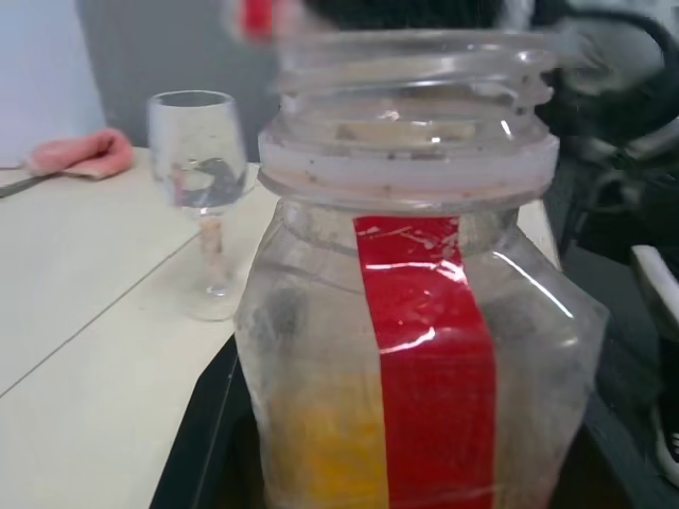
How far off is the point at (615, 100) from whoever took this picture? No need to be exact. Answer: Somewhere near 24 centimetres.
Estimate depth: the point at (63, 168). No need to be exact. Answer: The point at (63, 168) sits about 58 centimetres away.
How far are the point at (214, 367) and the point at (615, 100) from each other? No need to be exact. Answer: About 27 centimetres, straight-line.
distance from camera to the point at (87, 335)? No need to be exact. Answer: That's 32 centimetres.
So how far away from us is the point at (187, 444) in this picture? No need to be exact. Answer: About 6 centimetres from the camera.
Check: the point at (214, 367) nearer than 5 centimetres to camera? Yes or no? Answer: No
